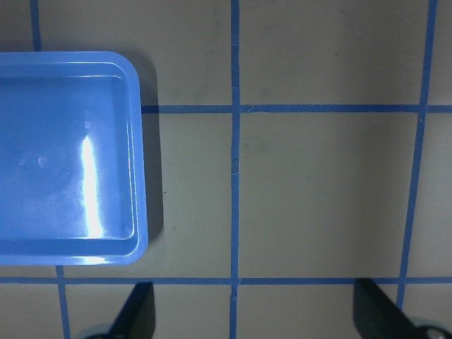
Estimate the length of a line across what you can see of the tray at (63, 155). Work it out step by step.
True size ~ 26.7 cm
Edges: (74, 51), (74, 265)
Apparent size = 265 - 51 = 214 px
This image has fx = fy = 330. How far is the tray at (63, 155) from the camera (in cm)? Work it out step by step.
Depth = focal length * true size / apparent size = 330 * 26.7 / 214 = 41.2 cm
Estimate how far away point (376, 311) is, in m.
0.123
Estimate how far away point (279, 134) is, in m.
0.425
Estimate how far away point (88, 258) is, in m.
0.429
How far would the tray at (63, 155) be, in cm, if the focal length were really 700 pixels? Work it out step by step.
Depth = focal length * true size / apparent size = 700 * 26.7 / 214 = 87.3 cm
